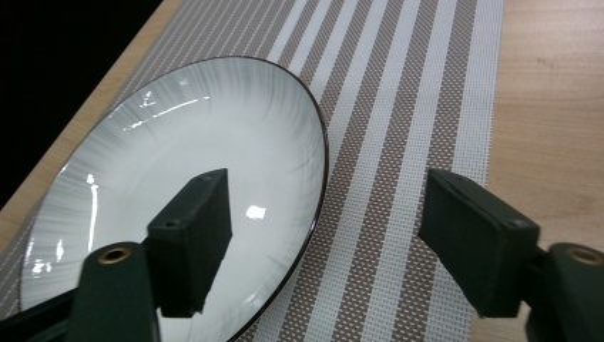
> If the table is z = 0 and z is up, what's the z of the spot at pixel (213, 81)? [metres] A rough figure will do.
0.02
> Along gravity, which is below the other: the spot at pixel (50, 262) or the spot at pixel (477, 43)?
spot at pixel (477, 43)
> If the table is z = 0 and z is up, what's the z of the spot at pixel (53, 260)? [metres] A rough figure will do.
0.02
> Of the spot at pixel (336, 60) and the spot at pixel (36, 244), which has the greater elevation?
spot at pixel (36, 244)
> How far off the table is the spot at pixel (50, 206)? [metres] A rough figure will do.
0.03
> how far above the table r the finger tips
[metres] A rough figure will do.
0.04
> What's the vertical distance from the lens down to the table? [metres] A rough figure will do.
0.14
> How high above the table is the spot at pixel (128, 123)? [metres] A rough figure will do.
0.02
